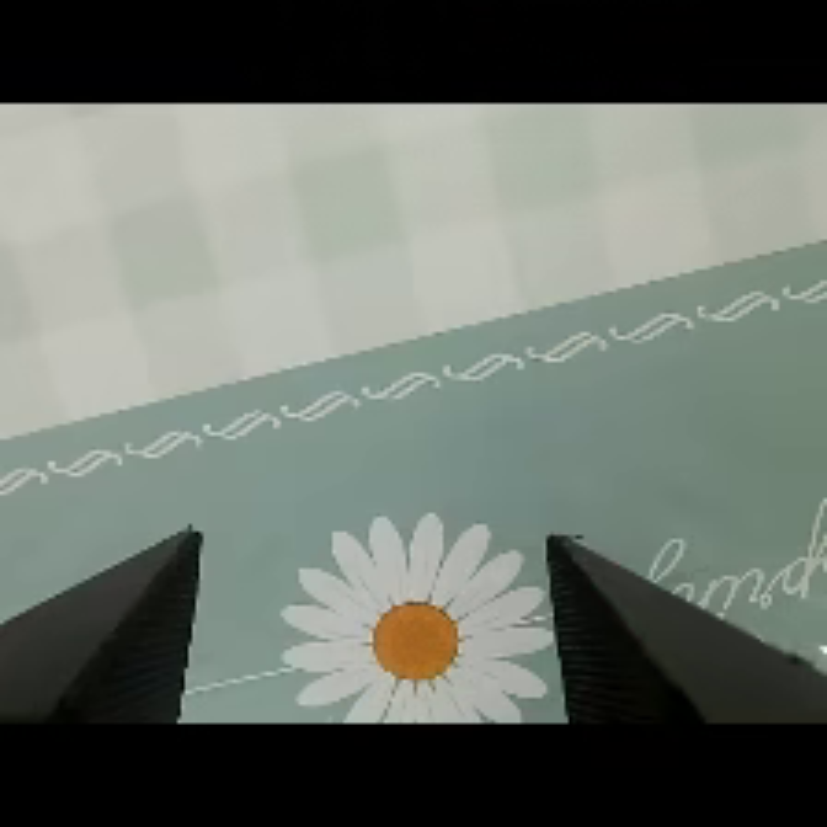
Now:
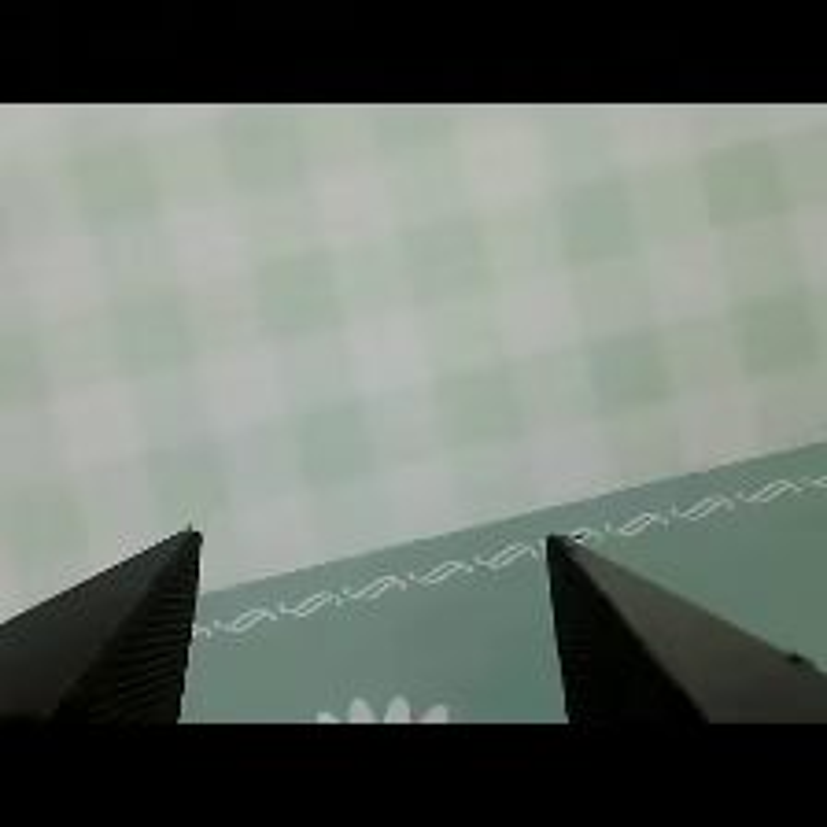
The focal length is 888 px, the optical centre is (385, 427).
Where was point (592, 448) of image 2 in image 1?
[673, 216]
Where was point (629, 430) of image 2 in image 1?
[723, 192]
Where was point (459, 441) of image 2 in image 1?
[503, 206]
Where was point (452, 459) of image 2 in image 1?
[493, 231]
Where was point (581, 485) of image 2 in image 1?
[656, 264]
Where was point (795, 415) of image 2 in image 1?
out of view
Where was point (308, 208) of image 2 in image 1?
out of view
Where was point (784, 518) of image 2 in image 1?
out of view
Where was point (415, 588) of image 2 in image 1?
[444, 391]
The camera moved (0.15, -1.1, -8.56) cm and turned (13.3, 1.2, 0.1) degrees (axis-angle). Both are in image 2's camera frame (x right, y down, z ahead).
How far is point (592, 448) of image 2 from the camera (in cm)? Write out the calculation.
Match in image 1: (673, 216)
Lens distortion: small
With the camera's turn undone = (673, 216) rotated by (-13.3, -1.2, -0.1) degrees = (645, 426)
Parallax in x = 645 - 592 = 53 px
Pixels from centre = 645 - 385 = 260 px
Depth = (focal length × move right - pixels from centre × move ahead) / parallax = (888 × 0.15 - 260 × (-8.56)) / 53 = (133.2 - (-2225.6)) / 53 = 2358.8 / 53 = 44.5 cm
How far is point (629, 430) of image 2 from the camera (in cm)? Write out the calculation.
Match in image 1: (723, 192)
Lens distortion: small
With the camera's turn undone = (723, 192) rotated by (-13.3, -1.2, -0.1) degrees = (691, 404)
Parallax in x = 691 - 629 = 62 px
Pixels from centre = 691 - 385 = 306 px
Depth = (focal length × move right - pixels from centre × move ahead) / parallax = (888 × 0.15 - 306 × (-8.56)) / 62 = (133.2 - (-2619.36)) / 62 = 2752.56 / 62 = 44.4 cm
